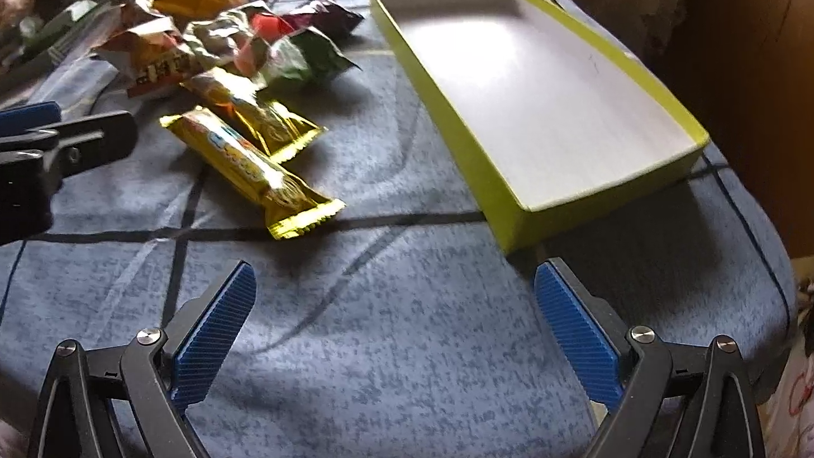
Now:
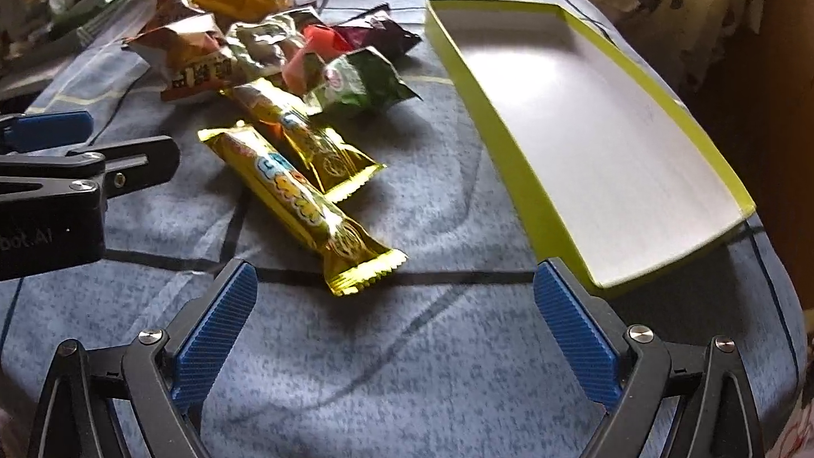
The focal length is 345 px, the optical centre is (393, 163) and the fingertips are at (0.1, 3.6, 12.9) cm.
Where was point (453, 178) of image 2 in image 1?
[391, 134]
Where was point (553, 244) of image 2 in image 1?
[488, 185]
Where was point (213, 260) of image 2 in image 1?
[175, 227]
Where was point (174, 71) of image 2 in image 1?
[137, 70]
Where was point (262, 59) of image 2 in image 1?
[217, 51]
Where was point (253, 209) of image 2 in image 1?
[210, 181]
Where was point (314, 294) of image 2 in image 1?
[263, 246]
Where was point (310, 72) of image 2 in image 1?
[259, 56]
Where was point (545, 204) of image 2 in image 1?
[479, 152]
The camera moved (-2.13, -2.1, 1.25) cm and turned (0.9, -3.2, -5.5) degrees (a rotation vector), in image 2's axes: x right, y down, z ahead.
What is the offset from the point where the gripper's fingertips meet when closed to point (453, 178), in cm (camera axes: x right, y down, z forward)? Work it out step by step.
Same point in image 1: (391, 134)
Lens distortion: small
With the camera's turn undone = (391, 134) rotated by (-0.9, 3.2, 5.5) degrees = (413, 140)
Disparity in x = 413 - 453 = -40 px
Pixels from centre = 413 - 393 = 20 px
Depth = (focal length × move right - pixels from centre × move ahead) / disparity = (345 × (-2.13) - 20 × 1.25) / (-40) = (-734.85 - 25) / (-40) = -759.85 / (-40) = 19.0 cm
Right of the camera = (x - centre x) × depth / focal length = (453 - 393) × 19.0 / 345 = 3.3 cm
Down from the camera = (y - centre y) × depth / focal length = (178 - 163) × 19.0 / 345 = 0.8 cm
From the fingertips = (right, down, depth) - fingertips = (3.3, 0.8, 19.0) - (0.1, 3.6, 12.9) = (3.2, -2.8, 6.1) cm
Between the fingers? no
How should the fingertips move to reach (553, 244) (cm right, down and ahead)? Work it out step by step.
Same point in image 1: (488, 185)
Lens distortion: too large to triangulate
Depth by eye ≈ 13.3 cm
Right of the camera ≈ 6.8 cm
Down from the camera ≈ 3.5 cm
From the fingertips = (right, down, depth) - fingertips = (6.8, 3.5, 13.3) - (0.1, 3.6, 12.9) = (6.7, -0.1, 0.4) cm
Between the fingers? no
